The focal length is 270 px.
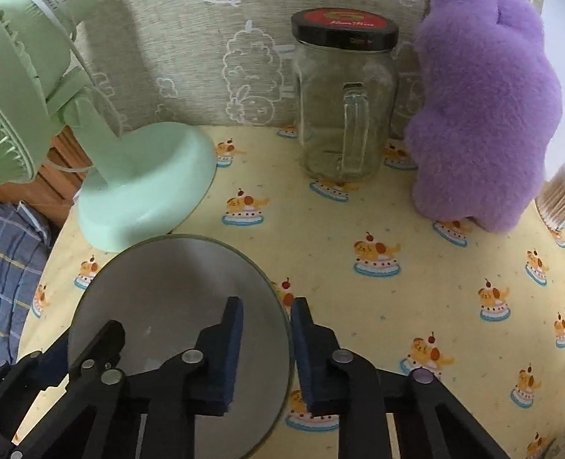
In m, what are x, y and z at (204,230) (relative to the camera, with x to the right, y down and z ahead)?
(-0.066, 0.001, 0.219)

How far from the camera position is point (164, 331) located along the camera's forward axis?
0.493 feet

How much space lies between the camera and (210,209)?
0.229 meters

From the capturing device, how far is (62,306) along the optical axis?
0.604ft

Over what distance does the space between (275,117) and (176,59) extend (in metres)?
0.131

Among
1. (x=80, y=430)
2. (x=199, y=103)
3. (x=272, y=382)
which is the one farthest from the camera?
(x=199, y=103)

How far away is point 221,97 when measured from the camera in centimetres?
26.8

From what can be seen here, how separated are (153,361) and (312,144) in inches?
7.68

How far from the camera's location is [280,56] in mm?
217

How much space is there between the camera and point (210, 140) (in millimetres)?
271

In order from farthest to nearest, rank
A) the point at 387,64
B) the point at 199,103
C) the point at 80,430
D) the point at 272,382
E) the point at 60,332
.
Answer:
the point at 199,103 > the point at 60,332 > the point at 387,64 > the point at 272,382 > the point at 80,430

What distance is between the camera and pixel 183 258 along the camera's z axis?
0.144 metres

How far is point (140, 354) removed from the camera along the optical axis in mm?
141

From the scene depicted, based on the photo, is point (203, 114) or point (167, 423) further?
point (203, 114)

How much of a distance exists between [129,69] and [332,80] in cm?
24.7

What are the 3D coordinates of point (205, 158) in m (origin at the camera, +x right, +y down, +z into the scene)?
(-0.075, -0.071, 0.248)

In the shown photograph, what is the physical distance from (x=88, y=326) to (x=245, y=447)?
0.110m

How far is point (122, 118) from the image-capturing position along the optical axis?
29.8 centimetres

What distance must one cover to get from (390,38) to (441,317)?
0.634ft

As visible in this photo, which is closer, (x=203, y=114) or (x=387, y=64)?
(x=387, y=64)

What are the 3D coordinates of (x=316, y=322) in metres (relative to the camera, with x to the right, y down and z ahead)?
(0.024, 0.063, 0.173)

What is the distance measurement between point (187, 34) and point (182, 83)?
0.210 ft

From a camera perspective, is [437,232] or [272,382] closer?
[272,382]
